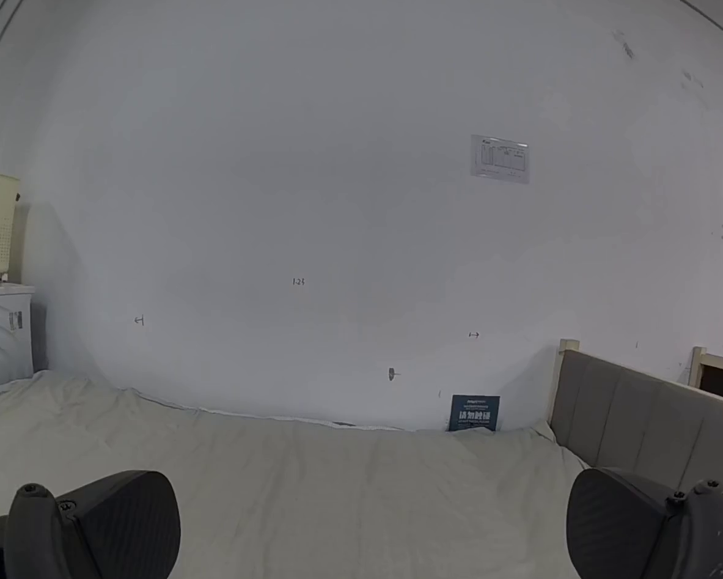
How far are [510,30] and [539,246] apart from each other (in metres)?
0.96

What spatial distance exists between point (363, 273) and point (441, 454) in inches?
24.66

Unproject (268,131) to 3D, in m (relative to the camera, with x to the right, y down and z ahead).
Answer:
(-0.345, -0.580, 1.171)

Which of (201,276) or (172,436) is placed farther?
(201,276)

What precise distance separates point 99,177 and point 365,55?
48.20 inches

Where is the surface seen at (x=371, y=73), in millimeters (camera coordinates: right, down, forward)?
(31, -819, 1158)

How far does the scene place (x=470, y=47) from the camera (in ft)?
3.75

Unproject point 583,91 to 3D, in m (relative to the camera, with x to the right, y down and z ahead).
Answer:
(0.936, -0.865, 1.132)

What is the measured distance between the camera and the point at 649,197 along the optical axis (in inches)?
44.23

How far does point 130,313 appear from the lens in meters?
1.19

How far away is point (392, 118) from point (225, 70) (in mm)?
719

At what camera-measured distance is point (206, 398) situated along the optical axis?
1.17m

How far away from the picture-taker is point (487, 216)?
1.15 meters

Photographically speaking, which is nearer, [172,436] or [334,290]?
[172,436]

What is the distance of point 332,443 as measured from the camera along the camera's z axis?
3.079 feet

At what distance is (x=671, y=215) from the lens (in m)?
1.12

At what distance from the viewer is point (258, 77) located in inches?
46.03

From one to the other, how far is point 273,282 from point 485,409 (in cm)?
87.4

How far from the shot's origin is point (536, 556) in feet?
1.43

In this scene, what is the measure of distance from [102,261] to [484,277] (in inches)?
59.36
